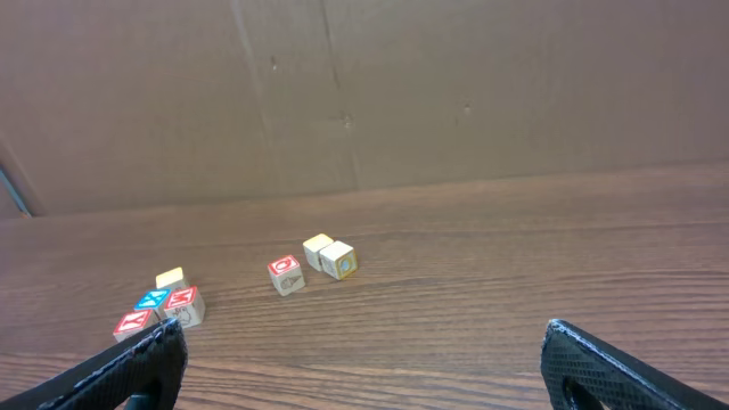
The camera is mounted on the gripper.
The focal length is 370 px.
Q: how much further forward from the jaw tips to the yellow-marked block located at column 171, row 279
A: Approx. 28.8 cm.
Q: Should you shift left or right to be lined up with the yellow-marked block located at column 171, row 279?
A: Left, as far as I can tell.
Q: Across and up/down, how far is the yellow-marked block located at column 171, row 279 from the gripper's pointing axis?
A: It's 22.9 cm left and 19.3 cm down.
